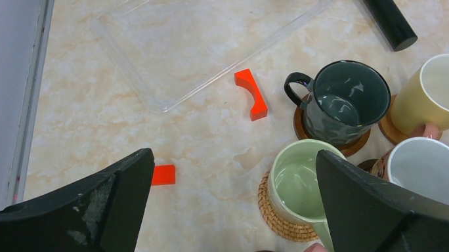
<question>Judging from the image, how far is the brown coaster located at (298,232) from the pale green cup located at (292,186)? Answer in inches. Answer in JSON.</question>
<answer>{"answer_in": 2.3}</answer>
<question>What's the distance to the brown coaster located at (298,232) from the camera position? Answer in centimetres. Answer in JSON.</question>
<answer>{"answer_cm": 35.9}</answer>
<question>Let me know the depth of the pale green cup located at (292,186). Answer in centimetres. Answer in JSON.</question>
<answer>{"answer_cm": 37.6}</answer>
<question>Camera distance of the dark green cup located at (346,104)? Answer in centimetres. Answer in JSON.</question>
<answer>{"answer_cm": 41.4}</answer>
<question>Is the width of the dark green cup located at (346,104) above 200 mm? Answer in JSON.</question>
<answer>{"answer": false}</answer>
